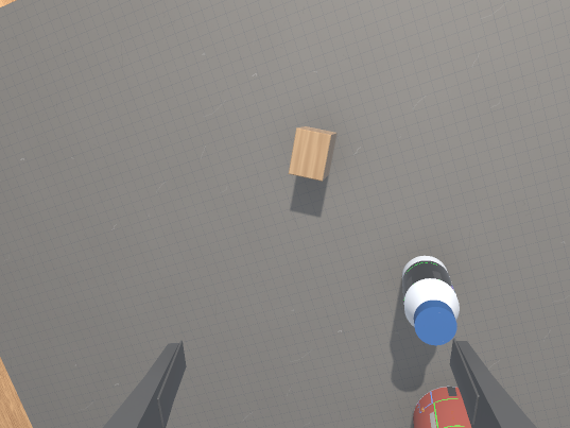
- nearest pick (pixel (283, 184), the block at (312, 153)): The block at (312, 153).
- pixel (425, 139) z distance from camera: 405 mm.
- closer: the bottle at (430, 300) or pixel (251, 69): The bottle at (430, 300).
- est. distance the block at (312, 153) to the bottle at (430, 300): 148 mm.
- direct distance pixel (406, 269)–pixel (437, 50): 193 mm.
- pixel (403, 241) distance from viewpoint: 428 mm.
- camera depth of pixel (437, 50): 388 mm.
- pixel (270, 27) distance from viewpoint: 414 mm.
